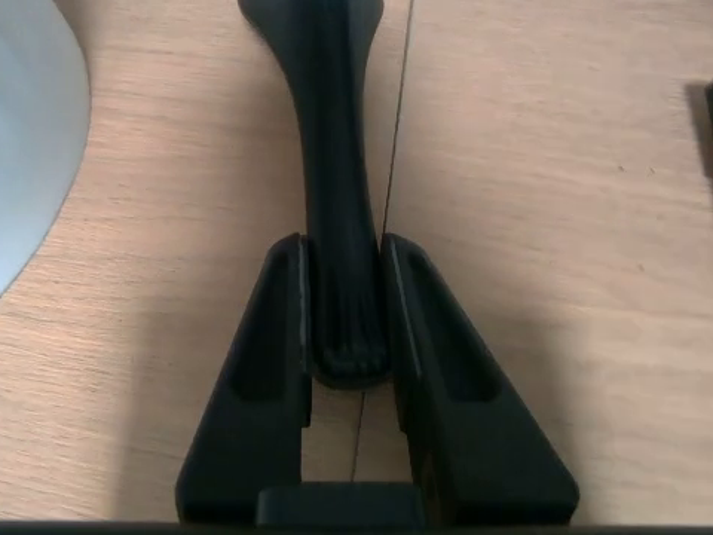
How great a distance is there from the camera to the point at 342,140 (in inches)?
5.09

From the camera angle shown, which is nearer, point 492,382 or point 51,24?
point 492,382

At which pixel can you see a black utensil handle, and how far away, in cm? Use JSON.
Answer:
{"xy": [334, 164], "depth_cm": 12.7}

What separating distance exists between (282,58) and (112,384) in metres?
0.103

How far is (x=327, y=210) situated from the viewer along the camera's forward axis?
122 millimetres

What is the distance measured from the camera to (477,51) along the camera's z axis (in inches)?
6.05

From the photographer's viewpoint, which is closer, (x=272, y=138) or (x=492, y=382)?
(x=492, y=382)

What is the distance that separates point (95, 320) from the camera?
0.129m

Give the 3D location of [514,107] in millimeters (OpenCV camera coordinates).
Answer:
(46, -47, 149)

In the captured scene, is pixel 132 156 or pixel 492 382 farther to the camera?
pixel 132 156

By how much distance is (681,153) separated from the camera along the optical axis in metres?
0.145

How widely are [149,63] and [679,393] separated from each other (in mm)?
176

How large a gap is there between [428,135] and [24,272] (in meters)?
0.125

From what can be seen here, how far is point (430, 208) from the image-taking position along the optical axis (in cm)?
14.1

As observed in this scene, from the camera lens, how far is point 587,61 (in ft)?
0.500

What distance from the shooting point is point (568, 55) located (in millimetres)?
153

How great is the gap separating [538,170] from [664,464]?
8.1 cm

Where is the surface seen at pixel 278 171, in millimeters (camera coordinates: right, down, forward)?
(-23, -28, 141)
